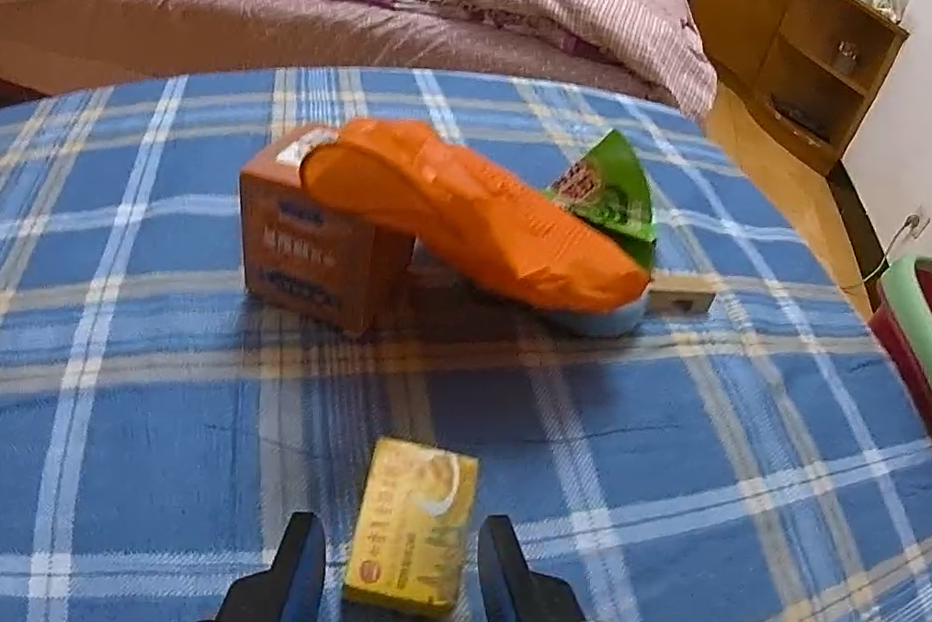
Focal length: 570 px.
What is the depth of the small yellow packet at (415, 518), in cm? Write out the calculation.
Real size ≈ 4.0 cm
Endpoints: (396, 609), (431, 446)
Apparent size = √((431 - 396)² + (609 - 446)²) = 167 px
Depth = focal length × real size / apparent size = 570 × 4.0 / 167 = 13.7 cm
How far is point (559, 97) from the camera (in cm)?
32.7
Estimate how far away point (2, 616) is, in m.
0.111
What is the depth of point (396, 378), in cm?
17.4
